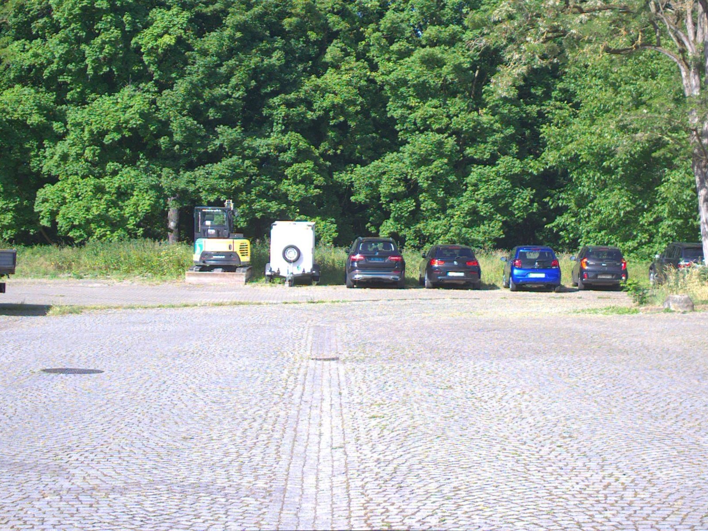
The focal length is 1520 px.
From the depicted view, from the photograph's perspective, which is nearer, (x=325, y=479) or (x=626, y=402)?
(x=325, y=479)

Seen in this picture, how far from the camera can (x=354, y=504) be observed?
9.19m

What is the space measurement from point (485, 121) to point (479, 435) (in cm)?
4884

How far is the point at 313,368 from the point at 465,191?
138 feet

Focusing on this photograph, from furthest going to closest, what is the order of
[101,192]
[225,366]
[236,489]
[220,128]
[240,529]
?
[220,128] > [101,192] > [225,366] > [236,489] > [240,529]

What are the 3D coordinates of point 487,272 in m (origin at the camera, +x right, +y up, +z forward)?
(4.24, -0.22, 48.27)

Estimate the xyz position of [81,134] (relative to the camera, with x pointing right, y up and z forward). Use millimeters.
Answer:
(-11060, 5286, 61494)

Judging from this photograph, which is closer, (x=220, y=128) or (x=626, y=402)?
(x=626, y=402)

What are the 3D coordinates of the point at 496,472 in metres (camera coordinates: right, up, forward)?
(0.96, -1.38, 10.19)

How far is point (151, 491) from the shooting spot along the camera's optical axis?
9.33 metres

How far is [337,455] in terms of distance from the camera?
1135cm

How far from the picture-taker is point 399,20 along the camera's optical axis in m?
62.4

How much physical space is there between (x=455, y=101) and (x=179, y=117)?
11.1 m

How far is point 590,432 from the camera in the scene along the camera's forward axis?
40.4ft

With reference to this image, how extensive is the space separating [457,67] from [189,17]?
1092cm

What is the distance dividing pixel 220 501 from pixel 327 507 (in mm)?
652

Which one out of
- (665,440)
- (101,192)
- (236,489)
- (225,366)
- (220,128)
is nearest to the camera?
(236,489)

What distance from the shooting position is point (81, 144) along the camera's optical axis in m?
60.4

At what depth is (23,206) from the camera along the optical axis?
60.7 m

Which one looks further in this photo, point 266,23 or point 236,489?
point 266,23

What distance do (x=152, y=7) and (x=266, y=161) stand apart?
313 inches

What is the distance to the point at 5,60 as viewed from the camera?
203 feet

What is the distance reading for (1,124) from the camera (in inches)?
2351
